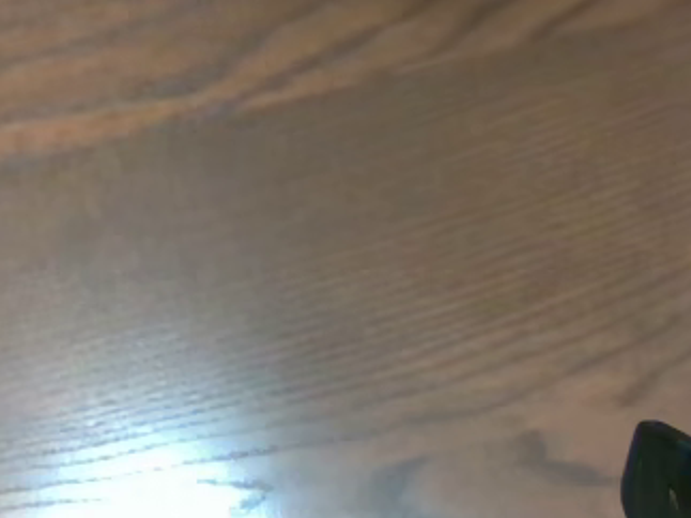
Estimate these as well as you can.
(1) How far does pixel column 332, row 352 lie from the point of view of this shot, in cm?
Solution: 33.5 centimetres
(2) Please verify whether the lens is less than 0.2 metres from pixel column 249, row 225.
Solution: no
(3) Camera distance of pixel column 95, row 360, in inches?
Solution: 12.6 inches
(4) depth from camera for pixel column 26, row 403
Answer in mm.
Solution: 319 millimetres
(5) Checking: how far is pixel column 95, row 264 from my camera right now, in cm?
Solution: 31.8 centimetres
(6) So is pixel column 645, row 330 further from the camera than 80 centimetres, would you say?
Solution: no
